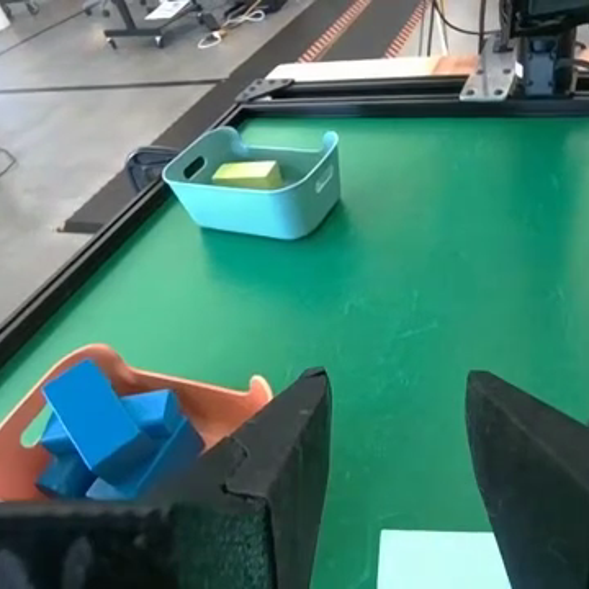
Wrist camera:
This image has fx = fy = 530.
1. To end up at the orange tray @ 10,463, should the dark blue block @ 180,449 be nudged left or right?
A: right
B: left
B: left
2. Should the gripper be moved down or up in the picture so that it moves away from the orange tray @ 10,463?
A: down
B: up
B: up
